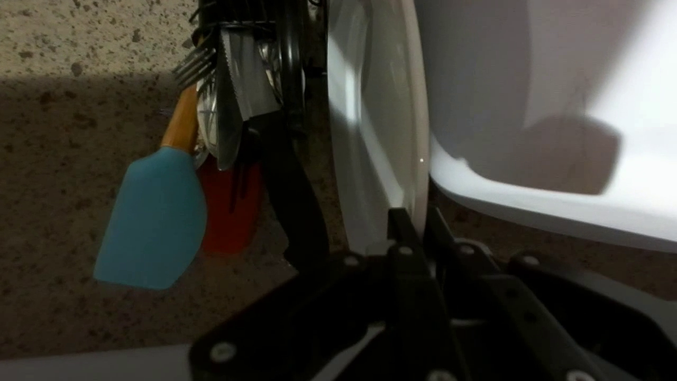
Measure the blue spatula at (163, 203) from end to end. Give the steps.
Actual size ≈ 13.6 cm
Edges: (137, 286), (196, 106)
Size in the image = sqrt((196 - 137)^2 + (286 - 106)^2) = 189 px
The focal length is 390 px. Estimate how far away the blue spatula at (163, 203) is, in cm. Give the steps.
Distance from the camera = focal length * actual size / size in the image = 390 * 13.6 / 189 = 28.1 cm
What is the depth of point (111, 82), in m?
0.378
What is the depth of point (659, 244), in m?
0.219
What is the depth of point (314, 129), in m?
0.389
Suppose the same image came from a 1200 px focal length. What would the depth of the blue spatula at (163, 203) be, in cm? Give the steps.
Distance from the camera = focal length * actual size / size in the image = 1200 * 13.6 / 189 = 86.3 cm
